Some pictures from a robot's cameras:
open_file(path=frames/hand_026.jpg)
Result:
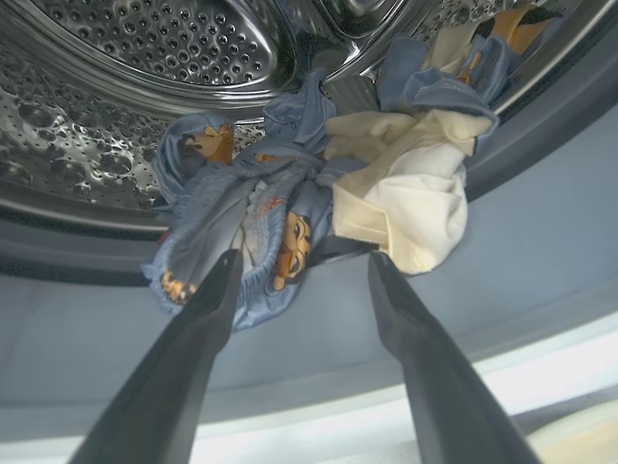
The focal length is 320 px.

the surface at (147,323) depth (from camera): 6 inches.
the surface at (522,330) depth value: 4 inches.
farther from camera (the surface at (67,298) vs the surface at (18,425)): The surface at (67,298).
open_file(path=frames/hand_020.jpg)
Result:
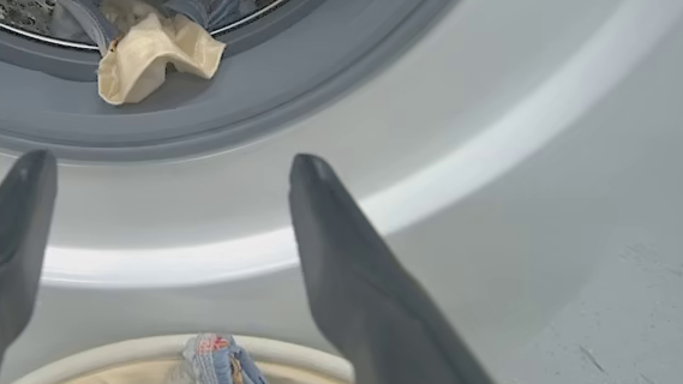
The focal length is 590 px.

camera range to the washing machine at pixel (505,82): 11 inches.
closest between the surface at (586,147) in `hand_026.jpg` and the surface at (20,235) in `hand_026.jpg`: The surface at (586,147) in `hand_026.jpg`.
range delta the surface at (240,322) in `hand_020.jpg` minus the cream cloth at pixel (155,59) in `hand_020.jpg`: 4 inches.
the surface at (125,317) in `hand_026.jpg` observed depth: 6 inches.
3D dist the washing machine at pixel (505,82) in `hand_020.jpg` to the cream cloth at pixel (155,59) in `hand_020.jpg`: 6 inches.
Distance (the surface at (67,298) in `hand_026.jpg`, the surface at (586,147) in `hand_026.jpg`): 9 inches.
